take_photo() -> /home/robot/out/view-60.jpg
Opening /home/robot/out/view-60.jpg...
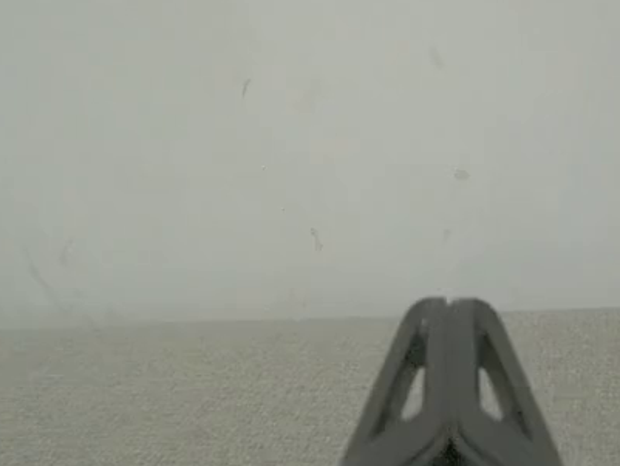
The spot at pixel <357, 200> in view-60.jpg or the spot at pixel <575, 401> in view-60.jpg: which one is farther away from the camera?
The spot at pixel <357, 200> in view-60.jpg
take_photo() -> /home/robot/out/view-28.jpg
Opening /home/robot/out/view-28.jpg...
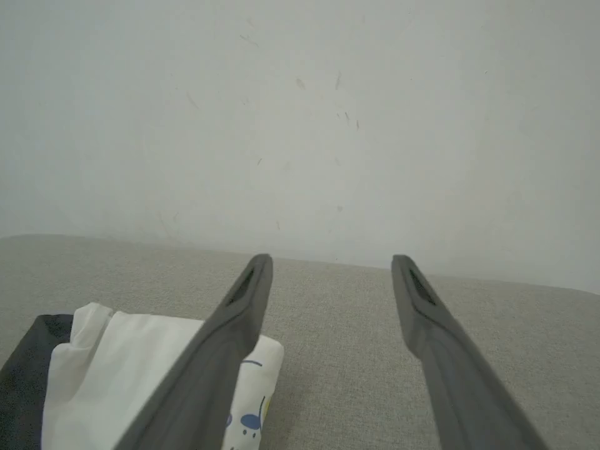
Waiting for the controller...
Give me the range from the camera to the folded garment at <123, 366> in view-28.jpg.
Approx. 22.0 centimeters
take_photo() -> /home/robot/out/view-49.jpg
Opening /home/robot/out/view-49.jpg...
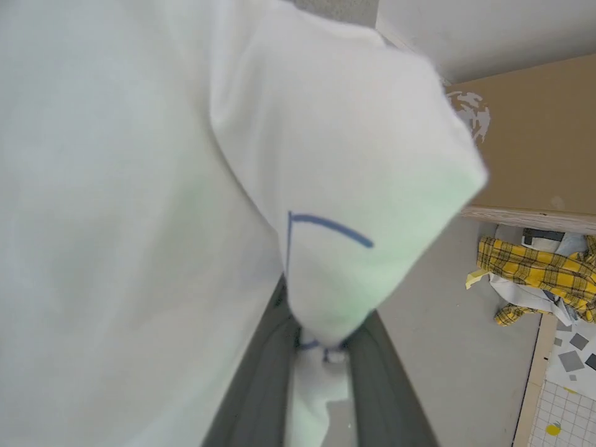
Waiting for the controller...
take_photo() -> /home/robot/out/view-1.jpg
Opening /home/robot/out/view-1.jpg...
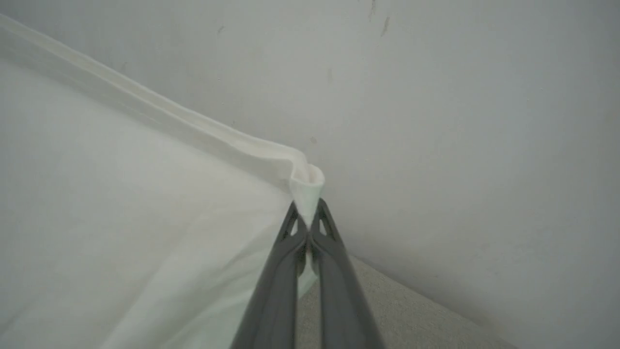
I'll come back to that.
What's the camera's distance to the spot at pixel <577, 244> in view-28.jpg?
Approx. 47.1 centimeters
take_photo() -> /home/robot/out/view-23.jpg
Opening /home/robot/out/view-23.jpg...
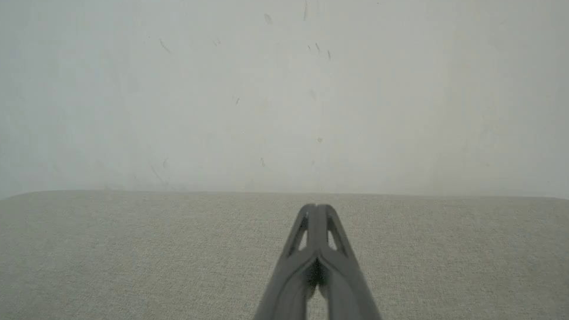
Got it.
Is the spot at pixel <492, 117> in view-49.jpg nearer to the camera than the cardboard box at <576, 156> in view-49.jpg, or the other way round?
The cardboard box at <576, 156> in view-49.jpg
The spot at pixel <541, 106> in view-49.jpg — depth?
Approx. 44.5 centimeters
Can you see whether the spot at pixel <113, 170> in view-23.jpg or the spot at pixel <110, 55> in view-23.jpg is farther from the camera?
The spot at pixel <113, 170> in view-23.jpg
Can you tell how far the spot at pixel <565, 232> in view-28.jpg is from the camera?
Approx. 46.9 centimeters
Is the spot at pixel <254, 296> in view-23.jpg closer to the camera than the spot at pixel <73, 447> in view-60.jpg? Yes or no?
Yes
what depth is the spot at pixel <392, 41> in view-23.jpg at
Approx. 44.7 centimeters
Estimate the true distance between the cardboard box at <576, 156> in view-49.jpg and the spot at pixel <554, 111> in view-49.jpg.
Approx. 8.1 centimeters
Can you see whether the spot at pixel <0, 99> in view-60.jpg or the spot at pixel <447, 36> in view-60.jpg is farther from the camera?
The spot at pixel <0, 99> in view-60.jpg
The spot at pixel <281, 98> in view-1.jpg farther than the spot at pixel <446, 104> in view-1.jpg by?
Approx. 6.3 centimeters
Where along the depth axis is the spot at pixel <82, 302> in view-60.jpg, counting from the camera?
Approx. 72.3 centimeters
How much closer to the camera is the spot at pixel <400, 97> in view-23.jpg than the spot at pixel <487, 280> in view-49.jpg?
53.1 centimeters
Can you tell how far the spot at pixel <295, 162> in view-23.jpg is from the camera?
Approx. 59.1 centimeters
